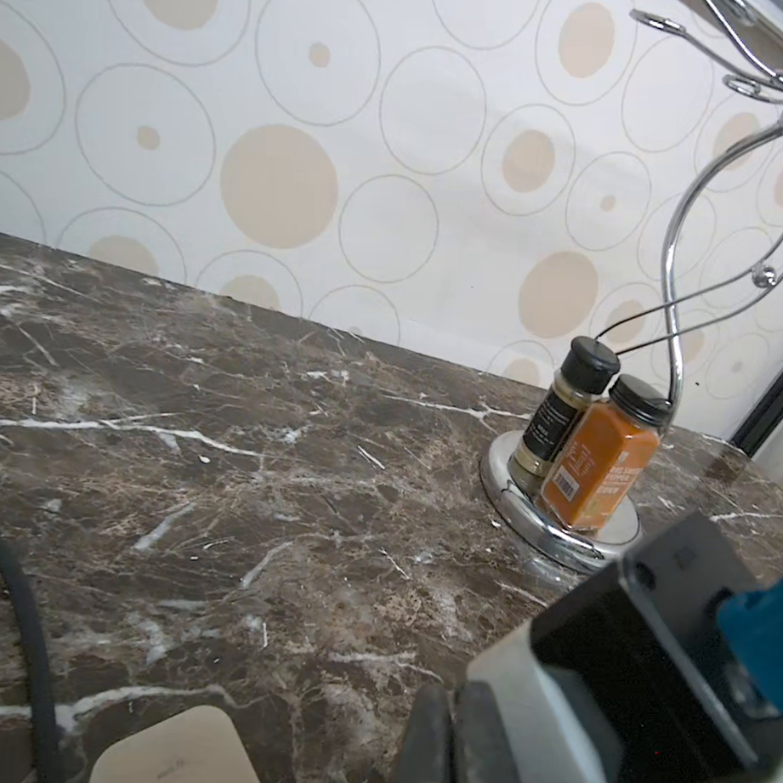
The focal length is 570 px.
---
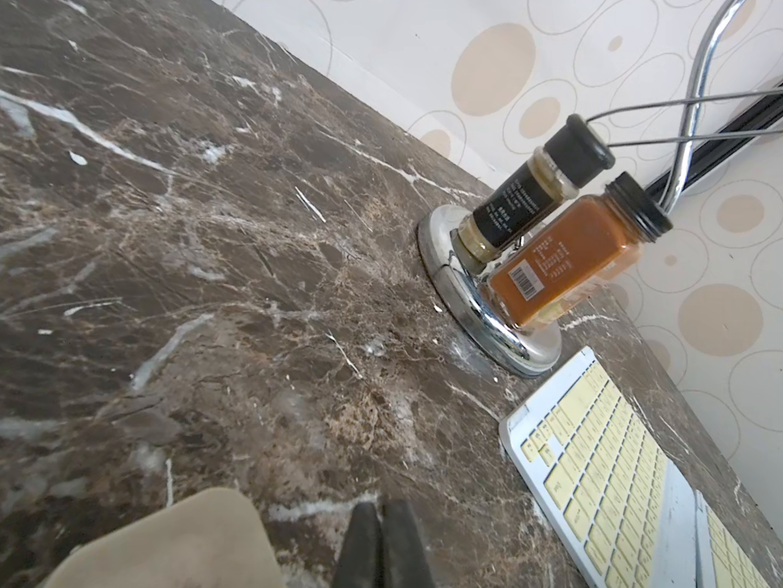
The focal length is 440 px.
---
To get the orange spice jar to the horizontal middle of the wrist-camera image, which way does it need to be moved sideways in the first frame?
left
